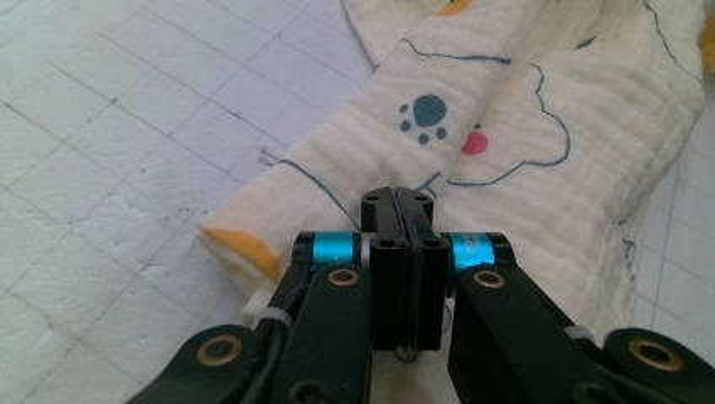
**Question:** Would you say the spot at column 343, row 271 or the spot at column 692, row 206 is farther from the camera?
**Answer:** spot at column 692, row 206

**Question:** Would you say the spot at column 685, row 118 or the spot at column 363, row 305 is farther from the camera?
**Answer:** spot at column 685, row 118

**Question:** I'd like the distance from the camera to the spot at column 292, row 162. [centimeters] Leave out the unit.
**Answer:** 10.3

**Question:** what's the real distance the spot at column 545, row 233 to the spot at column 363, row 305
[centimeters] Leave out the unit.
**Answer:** 7.2

